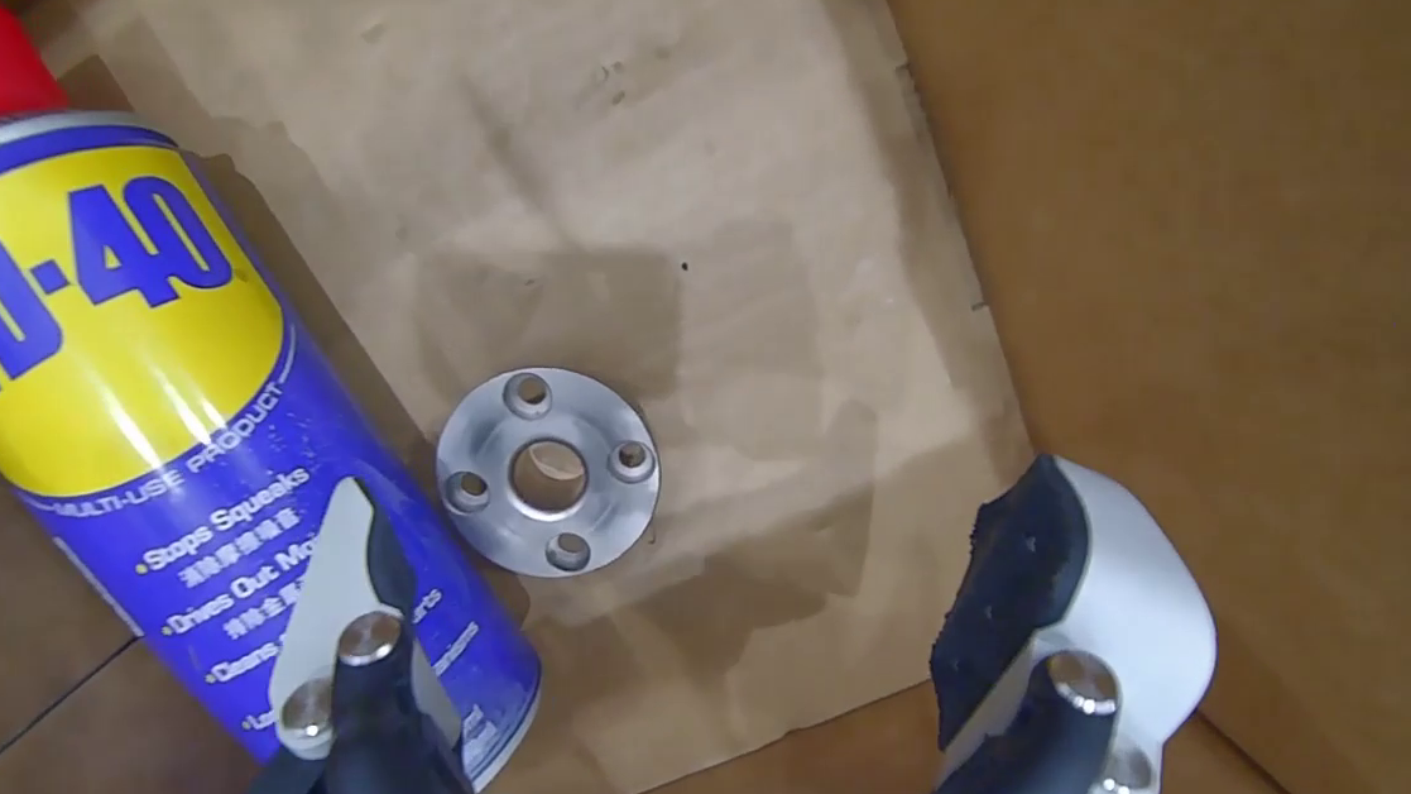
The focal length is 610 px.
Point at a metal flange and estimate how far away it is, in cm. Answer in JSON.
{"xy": [547, 488], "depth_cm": 15.5}
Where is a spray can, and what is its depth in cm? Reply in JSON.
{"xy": [159, 414], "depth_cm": 10.5}
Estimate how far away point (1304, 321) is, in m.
0.077
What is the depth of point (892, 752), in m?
0.189
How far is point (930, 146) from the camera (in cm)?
14.8
